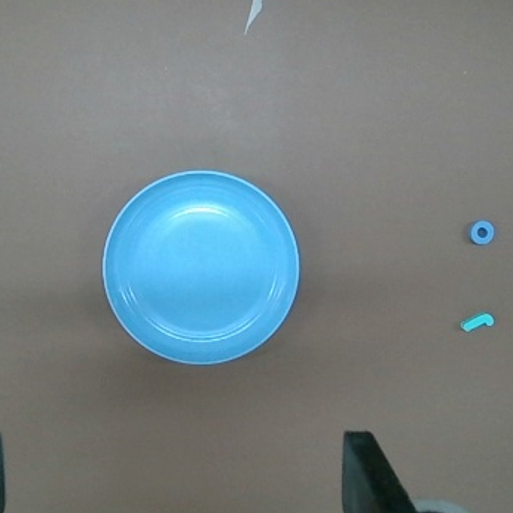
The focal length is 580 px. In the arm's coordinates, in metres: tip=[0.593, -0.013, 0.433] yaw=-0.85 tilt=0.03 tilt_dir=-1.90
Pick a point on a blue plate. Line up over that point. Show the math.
Blue plate: at (201, 253)
Going straight down, the gripper lands at: (194, 238)
Gap right in the picture ≈ 0.007 m
Gap up in the picture ≈ -0.015 m
Picture right, in the arm's axes = (cos(yaw), sin(yaw)) = (cos(-0.85), sin(-0.85)) = (0.660, -0.751)
Picture up, in the arm's axes = (-sin(yaw), cos(yaw)) = (0.751, 0.660)
Move = gap right · picture right + gap up · picture up = 0.007 · (0.660, -0.751) + (-0.015) · (0.751, 0.660) = (-0.007, -0.015) m
Goal = tip + move = (0.593, -0.013) + (-0.007, -0.015) = (0.586, -0.028) m
Length of the move = √((-0.007)² + (-0.015)²) = 0.017 m
Lined up before the move (within 0.02 m)? 0.017 < 0.02, so yes
